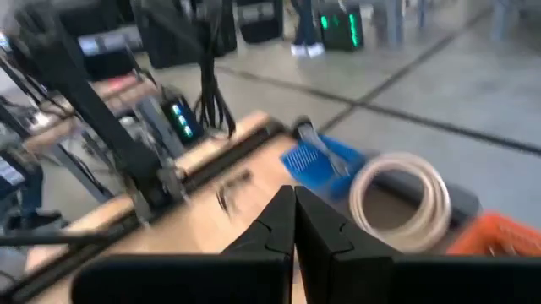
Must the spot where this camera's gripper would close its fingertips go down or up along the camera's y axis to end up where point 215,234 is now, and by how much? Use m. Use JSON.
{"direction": "down", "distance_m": 0.153}

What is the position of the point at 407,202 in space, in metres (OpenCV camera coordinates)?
(0.238, 0.089, 0.468)

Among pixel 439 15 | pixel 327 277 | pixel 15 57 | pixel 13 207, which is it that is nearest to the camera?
pixel 327 277

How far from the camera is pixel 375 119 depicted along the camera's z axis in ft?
6.922

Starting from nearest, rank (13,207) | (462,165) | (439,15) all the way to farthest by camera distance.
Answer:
(462,165)
(13,207)
(439,15)

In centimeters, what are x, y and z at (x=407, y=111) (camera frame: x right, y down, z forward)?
(104.1, -29.2, 206.2)

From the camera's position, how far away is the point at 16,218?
5.783 feet

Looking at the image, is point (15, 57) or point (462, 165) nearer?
point (15, 57)

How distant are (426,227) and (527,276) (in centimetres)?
40.6

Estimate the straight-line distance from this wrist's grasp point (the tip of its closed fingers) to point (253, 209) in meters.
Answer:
0.488

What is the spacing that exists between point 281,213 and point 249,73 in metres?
3.967

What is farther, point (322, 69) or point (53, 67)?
point (322, 69)

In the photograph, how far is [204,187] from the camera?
2.281 feet

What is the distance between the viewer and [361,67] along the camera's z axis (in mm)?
2888

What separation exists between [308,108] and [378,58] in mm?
1057

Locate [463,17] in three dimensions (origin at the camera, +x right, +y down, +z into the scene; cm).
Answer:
(218.0, -149.3, 304.3)

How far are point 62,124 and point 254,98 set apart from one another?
191.4cm

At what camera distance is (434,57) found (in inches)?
101.35

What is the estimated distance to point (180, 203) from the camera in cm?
67.2

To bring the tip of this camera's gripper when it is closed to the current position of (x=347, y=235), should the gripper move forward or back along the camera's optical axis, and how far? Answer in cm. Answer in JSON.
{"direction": "back", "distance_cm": 4.2}

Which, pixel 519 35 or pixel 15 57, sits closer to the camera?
pixel 15 57

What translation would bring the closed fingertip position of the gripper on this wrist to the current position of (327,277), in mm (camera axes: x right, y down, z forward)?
(3, 12, -44)

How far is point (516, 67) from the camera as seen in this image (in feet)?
6.776

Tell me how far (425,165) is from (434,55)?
275.3 centimetres

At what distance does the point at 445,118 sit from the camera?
1.865 meters

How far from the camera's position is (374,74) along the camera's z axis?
8.780 feet

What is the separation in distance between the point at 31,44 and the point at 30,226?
1.981 meters
